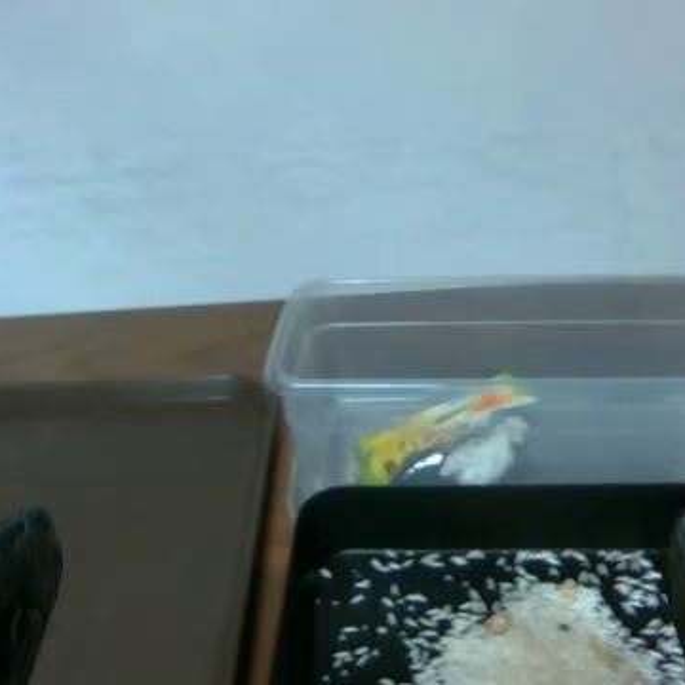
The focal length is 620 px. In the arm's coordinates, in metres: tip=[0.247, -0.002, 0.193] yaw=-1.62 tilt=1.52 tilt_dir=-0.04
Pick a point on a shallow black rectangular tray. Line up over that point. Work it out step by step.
Shallow black rectangular tray: at (522, 516)
Going straight down, the gripper lands: below the image
Gap right in the image ~ 0.074 m
Gap up in the image ~ 0.186 m
Image right, in the arm's axes = (cos(yaw), sin(yaw)) = (cos(-1.62), sin(-1.62)) = (-0.049, -0.999)
Image up, in the arm's axes = (-sin(yaw), cos(yaw)) = (0.999, -0.049)
Move = gap right * image right + gap up * image up = 0.074 * (-0.049, -0.999) + 0.186 * (0.999, -0.049) = (0.182, -0.083) m
New position = tip + move = (0.247, -0.002) + (0.182, -0.083) = (0.429, -0.085) m
Distance to move = sqrt(0.182**2 + (-0.083)**2) = 0.200 m
Already lined up (within 0.02 m)? 0.200 >= 0.02, so no
